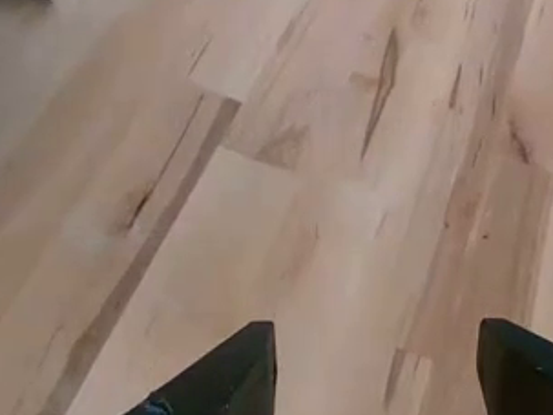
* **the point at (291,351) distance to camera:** 25 cm
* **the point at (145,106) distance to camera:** 32 cm
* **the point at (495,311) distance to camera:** 27 cm
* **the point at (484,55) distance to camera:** 36 cm
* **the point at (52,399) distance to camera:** 24 cm
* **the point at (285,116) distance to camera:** 32 cm
